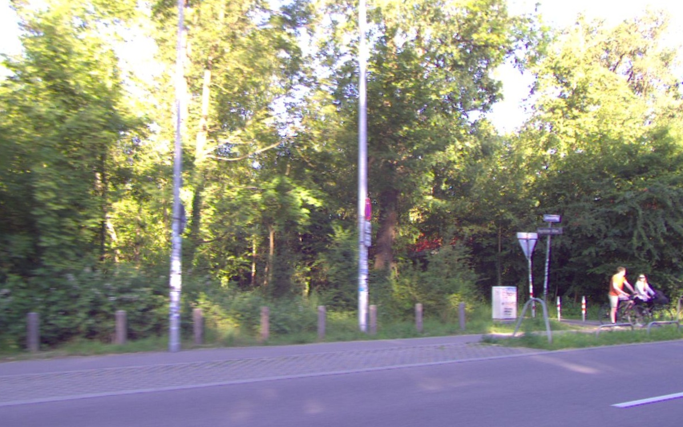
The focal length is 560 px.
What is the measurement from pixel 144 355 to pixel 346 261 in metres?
8.53

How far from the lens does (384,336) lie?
43.4ft

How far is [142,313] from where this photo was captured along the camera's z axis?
11.6m

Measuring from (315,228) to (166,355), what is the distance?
16.0 metres

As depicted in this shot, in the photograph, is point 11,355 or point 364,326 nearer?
point 11,355

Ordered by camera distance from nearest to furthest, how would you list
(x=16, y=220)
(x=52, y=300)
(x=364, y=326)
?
(x=52, y=300) → (x=16, y=220) → (x=364, y=326)

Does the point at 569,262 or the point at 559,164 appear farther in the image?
the point at 559,164

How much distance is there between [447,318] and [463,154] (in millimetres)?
7451

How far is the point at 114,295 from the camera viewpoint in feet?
36.0

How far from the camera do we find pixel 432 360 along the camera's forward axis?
9.19 meters

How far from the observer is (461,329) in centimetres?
1579

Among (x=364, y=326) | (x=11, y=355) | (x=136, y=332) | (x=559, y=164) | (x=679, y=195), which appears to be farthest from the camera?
(x=559, y=164)

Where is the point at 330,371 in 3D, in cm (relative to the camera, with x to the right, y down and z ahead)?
(-16, 219, 800)

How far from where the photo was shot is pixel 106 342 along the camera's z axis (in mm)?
10115

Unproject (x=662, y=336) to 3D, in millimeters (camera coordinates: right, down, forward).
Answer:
(7356, 2775, 13773)

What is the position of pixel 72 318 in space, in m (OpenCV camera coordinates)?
(-5.25, 1.94, 10.31)

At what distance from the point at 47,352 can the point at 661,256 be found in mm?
27695

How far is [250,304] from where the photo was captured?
13.6 m

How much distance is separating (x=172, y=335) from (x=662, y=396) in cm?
779

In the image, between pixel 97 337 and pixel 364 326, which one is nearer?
pixel 97 337

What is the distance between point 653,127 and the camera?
26.7 m

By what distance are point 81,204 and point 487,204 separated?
73.0ft

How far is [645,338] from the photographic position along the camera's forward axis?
13.1m
